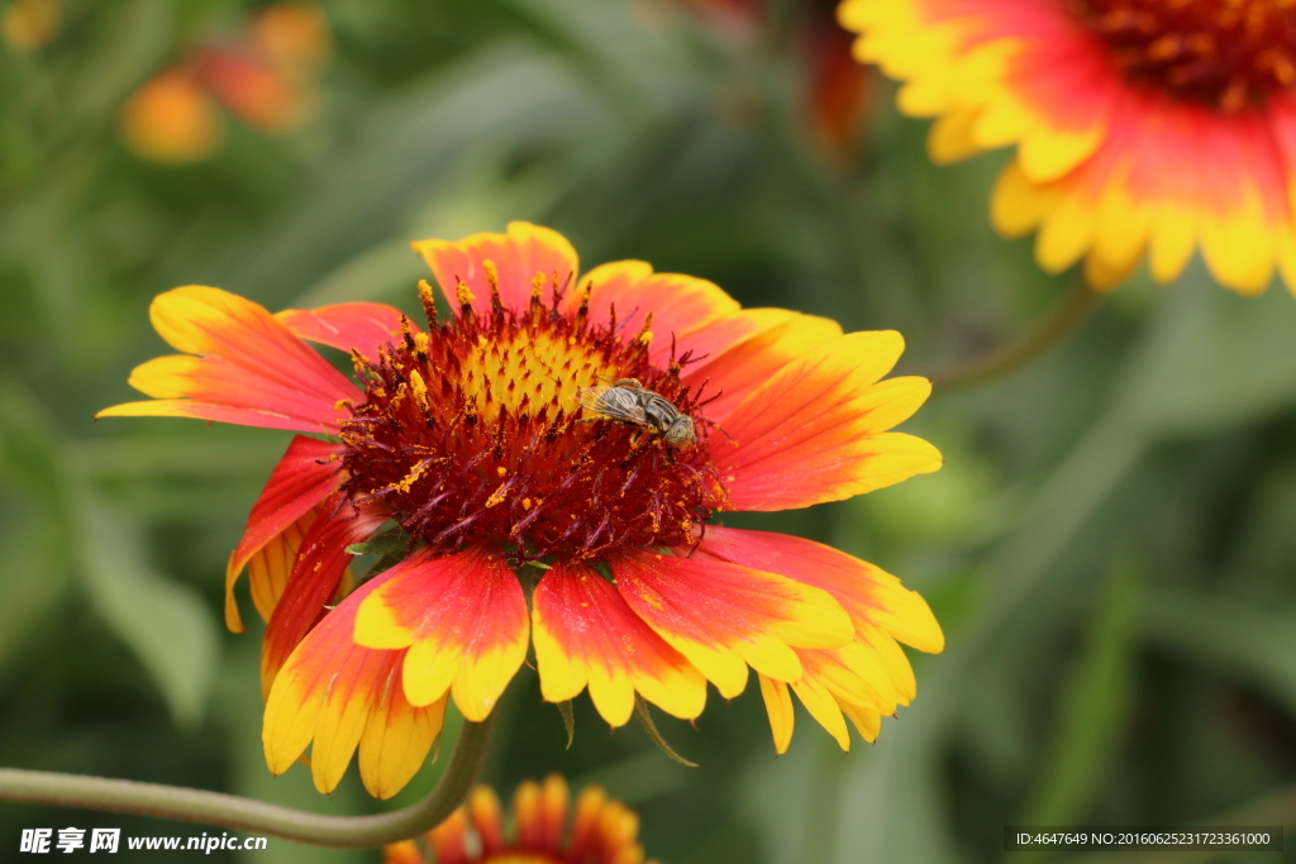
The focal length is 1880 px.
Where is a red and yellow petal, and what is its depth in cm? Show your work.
Location: (234, 368)
Edges: (139, 366), (357, 396)
Size in the image = √((357 - 139)² + (396 - 366)²) = 220 px
Actual size ≈ 1.7 cm
Depth = focal length × actual size / size in the image = 1880 × 1.7 / 220 = 14.5 cm
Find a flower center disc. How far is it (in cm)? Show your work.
Location: (524, 439)
Edges: (353, 409), (715, 473)
Size in the image = √((715 - 353)² + (473 - 409)²) = 368 px
Actual size ≈ 2.8 cm
Depth = focal length × actual size / size in the image = 1880 × 2.8 / 368 = 14.3 cm
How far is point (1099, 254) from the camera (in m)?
0.18
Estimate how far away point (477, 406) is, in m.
0.15
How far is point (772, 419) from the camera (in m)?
0.15
